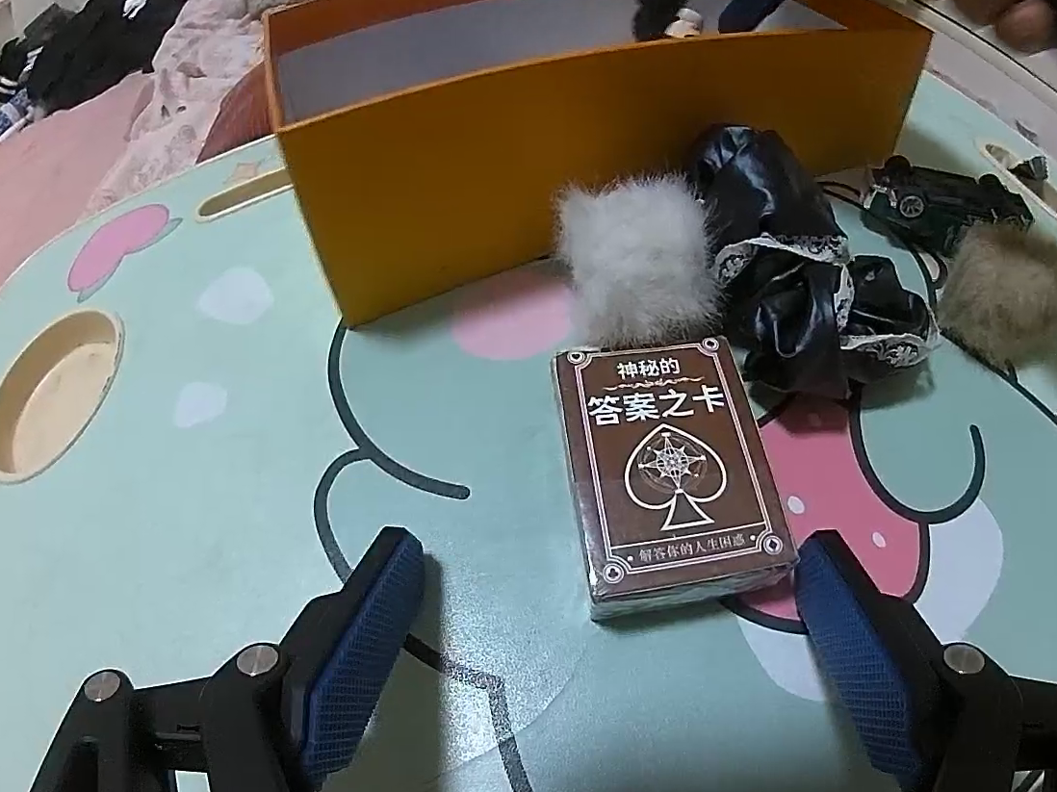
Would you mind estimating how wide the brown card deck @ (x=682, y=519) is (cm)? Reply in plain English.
The breadth of the brown card deck @ (x=682, y=519) is about 4.1 cm.
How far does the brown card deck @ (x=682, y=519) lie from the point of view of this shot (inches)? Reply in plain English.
Looking through the camera, the brown card deck @ (x=682, y=519) is about 4.6 in away.
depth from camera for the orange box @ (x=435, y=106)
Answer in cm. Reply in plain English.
The distance between the lens and the orange box @ (x=435, y=106) is 12.9 cm.
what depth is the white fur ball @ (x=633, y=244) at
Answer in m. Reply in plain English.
From where the picture was taken, the white fur ball @ (x=633, y=244) is about 0.140 m away.
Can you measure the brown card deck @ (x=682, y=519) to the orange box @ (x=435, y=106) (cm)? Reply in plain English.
The distance of the brown card deck @ (x=682, y=519) from the orange box @ (x=435, y=106) is about 11.2 cm.
